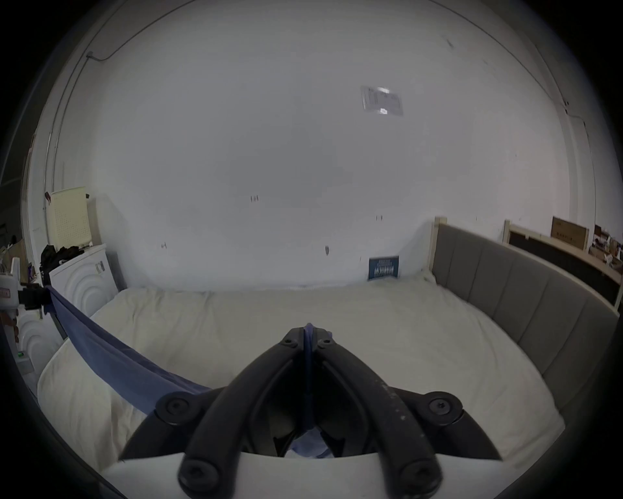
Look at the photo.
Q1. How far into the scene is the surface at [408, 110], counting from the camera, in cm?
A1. 71.7 cm.

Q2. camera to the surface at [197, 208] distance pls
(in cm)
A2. 84.4 cm.

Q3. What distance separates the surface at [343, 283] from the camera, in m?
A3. 0.965 m.

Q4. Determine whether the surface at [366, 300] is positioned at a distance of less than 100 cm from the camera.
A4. Yes.

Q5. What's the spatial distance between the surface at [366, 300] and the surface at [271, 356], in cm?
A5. 74.8 cm.

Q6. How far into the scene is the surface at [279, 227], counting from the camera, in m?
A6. 0.888 m.

